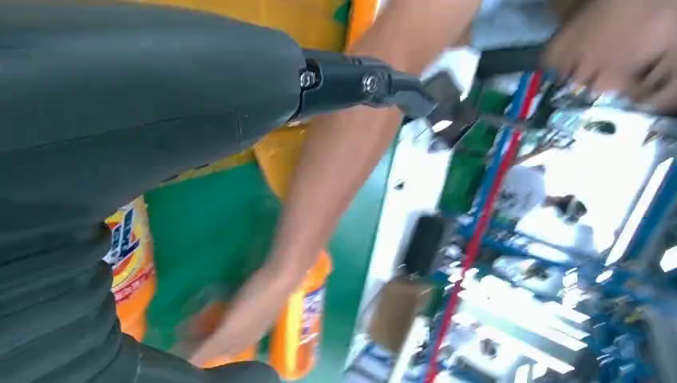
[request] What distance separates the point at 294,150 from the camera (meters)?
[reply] 0.40 m
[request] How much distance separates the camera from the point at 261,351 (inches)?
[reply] 22 in
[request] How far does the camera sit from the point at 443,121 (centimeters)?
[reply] 74 cm
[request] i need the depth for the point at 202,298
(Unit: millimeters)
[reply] 396 mm
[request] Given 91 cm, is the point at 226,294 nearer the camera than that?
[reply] yes
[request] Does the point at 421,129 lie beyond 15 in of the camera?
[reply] yes
